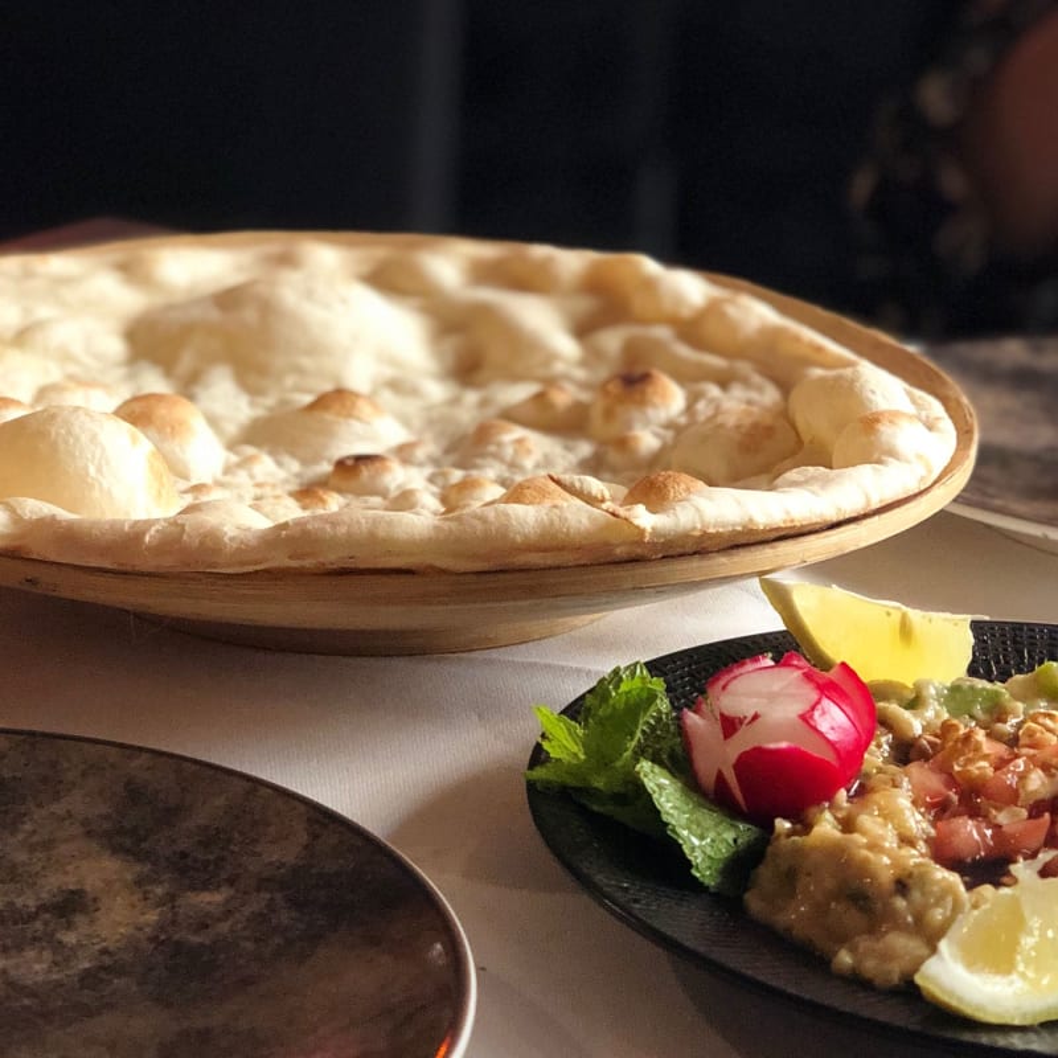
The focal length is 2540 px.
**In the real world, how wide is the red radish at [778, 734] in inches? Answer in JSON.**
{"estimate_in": 1.4}

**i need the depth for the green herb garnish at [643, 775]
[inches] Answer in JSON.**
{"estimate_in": 18.6}

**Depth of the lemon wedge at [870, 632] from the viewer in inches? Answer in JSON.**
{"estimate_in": 21.0}

